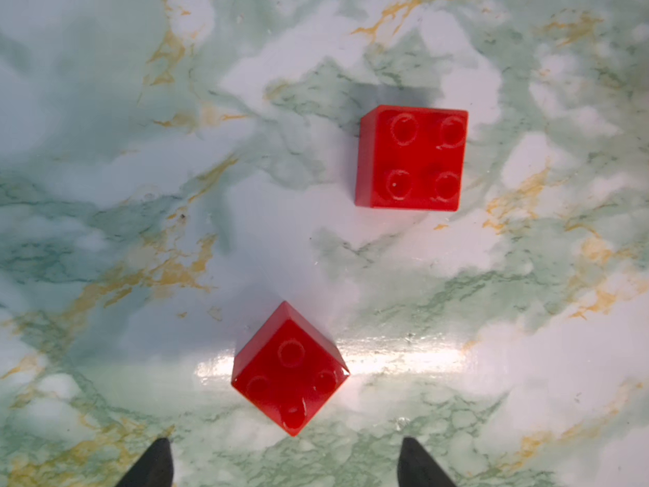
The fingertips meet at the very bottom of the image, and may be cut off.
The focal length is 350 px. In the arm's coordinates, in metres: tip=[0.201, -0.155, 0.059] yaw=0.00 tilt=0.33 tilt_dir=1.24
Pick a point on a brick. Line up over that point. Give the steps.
Brick: at (290, 369)
Where the gripper would land: (269, 400)
Error right in the picture ≈ 0.007 m
Error up in the picture ≈ 0.010 m
Picture right, in the arm's axes = (cos(yaw), sin(yaw)) = (cos(0.00), sin(0.00)) = (1.000, 0.000)
Picture up, in the arm's axes = (-sin(yaw), cos(yaw)) = (0.000, 1.000)
Move = error right × picture right + error up × picture up = 0.007 × (1.000, 0.000) + 0.010 × (0.000, 1.000) = (0.007, 0.010) m
Target = tip + move = (0.201, -0.155) + (0.007, 0.010) = (0.208, -0.145) m
Distance to move = √(0.007² + 0.010²) = 0.012 m
Lined up before the move (within 0.02 m)? 0.012 < 0.02, so yes
